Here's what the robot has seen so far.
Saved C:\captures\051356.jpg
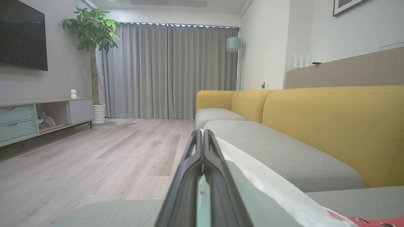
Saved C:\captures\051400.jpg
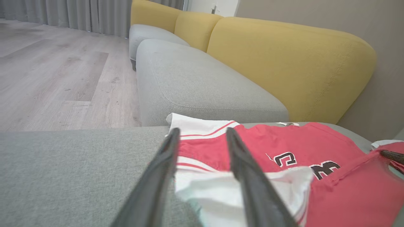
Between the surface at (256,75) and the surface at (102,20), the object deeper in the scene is the surface at (102,20).
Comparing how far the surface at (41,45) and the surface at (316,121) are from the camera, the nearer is the surface at (316,121).
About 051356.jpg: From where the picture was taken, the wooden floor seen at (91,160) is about 1.36 m away.
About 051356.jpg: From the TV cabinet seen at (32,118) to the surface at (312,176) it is 2.28 m.
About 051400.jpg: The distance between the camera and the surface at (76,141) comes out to 0.20 m.
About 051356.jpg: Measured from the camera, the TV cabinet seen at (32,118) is 1.49 m away.
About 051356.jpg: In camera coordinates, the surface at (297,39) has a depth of 1.72 m.
